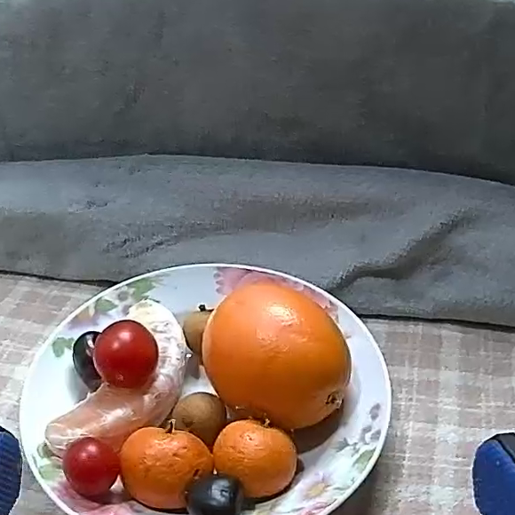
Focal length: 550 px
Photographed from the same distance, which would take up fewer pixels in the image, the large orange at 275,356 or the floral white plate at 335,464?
The large orange.
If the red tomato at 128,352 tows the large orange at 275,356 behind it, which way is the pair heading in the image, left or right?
Left.
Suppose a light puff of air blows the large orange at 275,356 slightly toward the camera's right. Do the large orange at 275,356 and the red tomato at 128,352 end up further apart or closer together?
Further apart.
